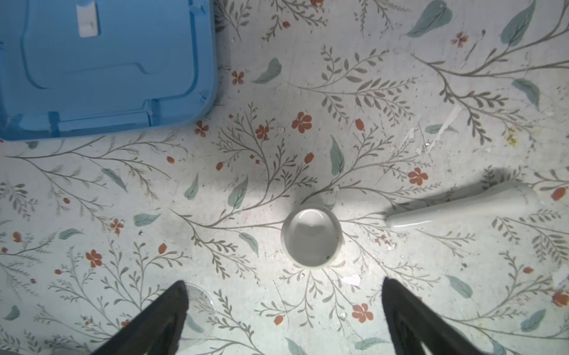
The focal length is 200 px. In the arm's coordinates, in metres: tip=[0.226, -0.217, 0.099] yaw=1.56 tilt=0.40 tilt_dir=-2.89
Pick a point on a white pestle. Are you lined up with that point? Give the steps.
White pestle: at (510, 198)
Where the gripper would land: (290, 246)
Offset right in the picture ≈ 0.153 m
Offset up in the picture ≈ 0.034 m
Picture right, in the arm's axes = (cos(yaw), sin(yaw)) = (cos(1.56), sin(1.56)) = (0.011, 1.000)
Picture up, in the arm's axes = (-sin(yaw), cos(yaw)) = (-1.000, 0.011)
Move = offset right * picture right + offset up * picture up = 0.153 * (0.011, 1.000) + 0.034 * (-1.000, 0.011) = (-0.032, 0.153) m
Target = tip + move = (0.226, -0.217) + (-0.032, 0.153) = (0.194, -0.064) m
Distance to move = sqrt((-0.032)^2 + 0.153^2) = 0.156 m
Lined up (within 0.02 m)? 0.156 >= 0.02, so no
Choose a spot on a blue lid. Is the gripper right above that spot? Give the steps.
Blue lid: at (107, 65)
Where the gripper would land: (290, 246)
Offset right in the picture ≈ -0.174 m
Offset up in the picture ≈ 0.141 m
Picture right, in the arm's axes = (cos(yaw), sin(yaw)) = (cos(1.56), sin(1.56)) = (0.011, 1.000)
Picture up, in the arm's axes = (-sin(yaw), cos(yaw)) = (-1.000, 0.011)
Move = offset right * picture right + offset up * picture up = -0.174 * (0.011, 1.000) + 0.141 * (-1.000, 0.011) = (-0.143, -0.172) m
Target = tip + move = (0.226, -0.217) + (-0.143, -0.172) = (0.083, -0.389) m
Distance to move = sqrt((-0.143)^2 + (-0.172)^2) = 0.224 m
Lined up (within 0.02 m)? 0.224 >= 0.02, so no
